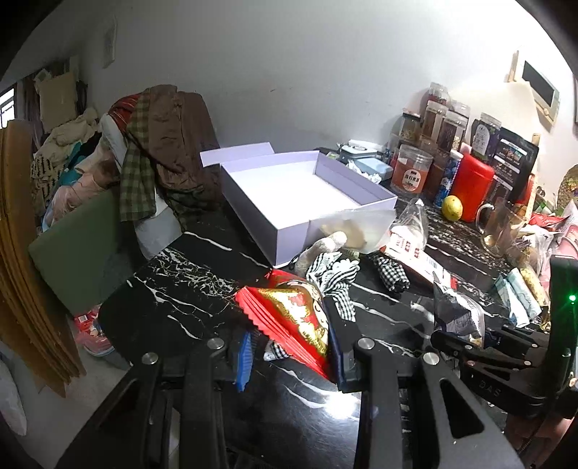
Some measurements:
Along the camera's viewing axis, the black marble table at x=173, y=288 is 22.9 centimetres out.
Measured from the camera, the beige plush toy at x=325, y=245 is 21.1 centimetres away.
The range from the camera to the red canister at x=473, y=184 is 35.3 centimetres.
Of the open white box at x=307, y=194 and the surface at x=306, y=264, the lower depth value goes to the surface at x=306, y=264.
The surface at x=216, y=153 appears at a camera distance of 56.8 centimetres.
